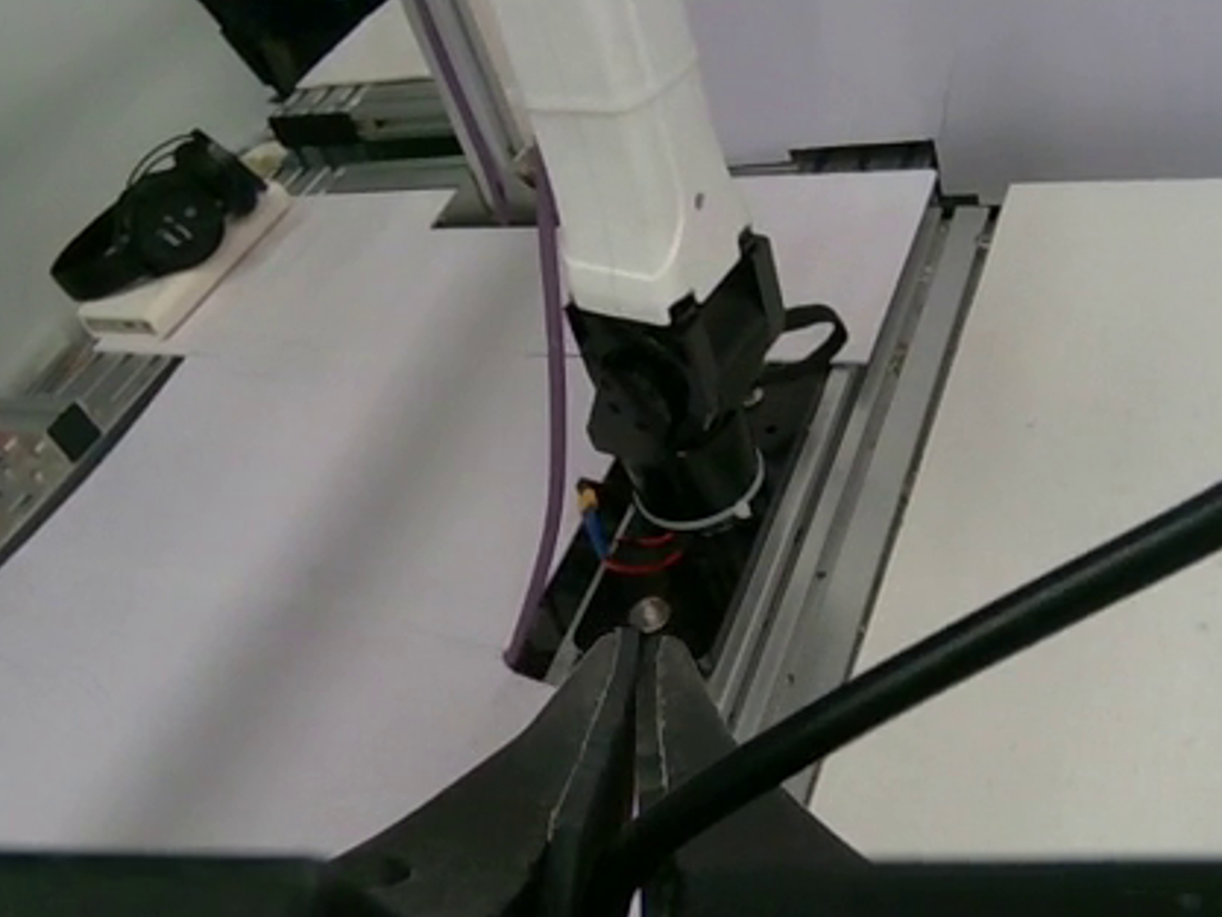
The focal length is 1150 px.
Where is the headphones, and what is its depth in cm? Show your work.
Location: (165, 227)
Endpoints: (98, 297), (225, 151)
Span in the image = √((225 - 98)² + (297 - 151)²) = 194 px
Actual span ≈ 14.5 cm
Depth = focal length × actual span / span in the image = 1150 × 14.5 / 194 = 86.0 cm
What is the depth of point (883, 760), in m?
0.456
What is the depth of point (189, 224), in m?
0.837
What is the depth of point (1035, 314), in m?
0.615
